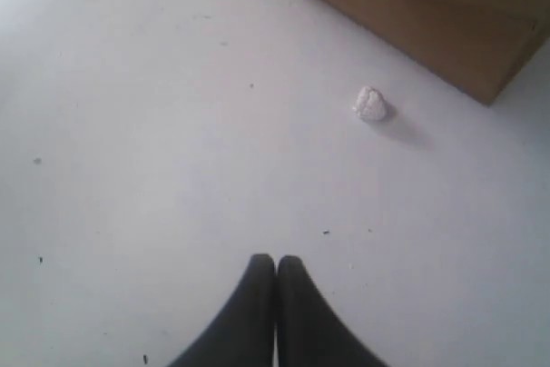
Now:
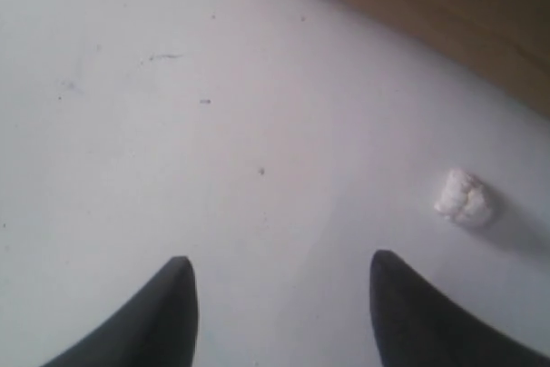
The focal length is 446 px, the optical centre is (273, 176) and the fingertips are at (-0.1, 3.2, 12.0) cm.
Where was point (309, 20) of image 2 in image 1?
[293, 6]
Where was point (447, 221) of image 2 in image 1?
[358, 117]
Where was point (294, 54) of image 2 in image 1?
[281, 23]
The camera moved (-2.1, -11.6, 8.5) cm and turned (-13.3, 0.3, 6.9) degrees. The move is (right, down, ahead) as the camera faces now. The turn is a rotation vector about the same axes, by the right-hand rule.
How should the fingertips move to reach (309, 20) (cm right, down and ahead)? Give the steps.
Match in image 1: (293, 6)
Lens distortion: small
Without the rotation = (293, 6) rotated by (13.3, -0.3, -6.9) degrees = (263, -128)
Disparity in y = -128 - 20 = -148 px
Pixels from centre = -128 - 176 = -304 px
Depth = (focal length * move down - pixels from centre * move ahead) / disparity = (446 * (-11.6) - (-304) * 8.5) / (-148) = (-5173.6 - (-2584)) / (-148) = -2589.6 / (-148) = 17.5 cm
Right of the camera = (x - centre x) * depth / focal length = (309 - 273) * 17.5 / 446 = 1.4 cm
Down from the camera = (y - centre y) * depth / focal length = (20 - 176) * 17.5 / 446 = -6.1 cm
From the fingertips = (right, down, depth) - fingertips = (1.4, -6.1, 17.5) - (-0.1, 3.2, 12.0) = (1.5, -9.3, 5.5) cm
Is that point where the fingertips would close? no
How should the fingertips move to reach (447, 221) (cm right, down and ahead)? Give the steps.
Match in image 1: (358, 117)
Lens distortion: small
Without the rotation = (358, 117) rotated by (13.3, -0.3, -6.9) degrees = (346, -4)
Disparity in y = -4 - 221 = -225 px
Pixels from centre = -4 - 176 = -180 px
Depth = (focal length * move down - pixels from centre * move ahead) / disparity = (446 * (-11.6) - (-180) * 8.5) / (-225) = (-5173.6 - (-1530)) / (-225) = -3643.6 / (-225) = 16.2 cm
Right of the camera = (x - centre x) * depth / focal length = (447 - 273) * 16.2 / 446 = 6.3 cm
Down from the camera = (y - centre y) * depth / focal length = (221 - 176) * 16.2 / 446 = 1.6 cm
From the fingertips = (right, down, depth) - fingertips = (6.3, 1.6, 16.2) - (-0.1, 3.2, 12.0) = (6.4, -1.6, 4.2) cm
Is that point where the fingertips would close? no
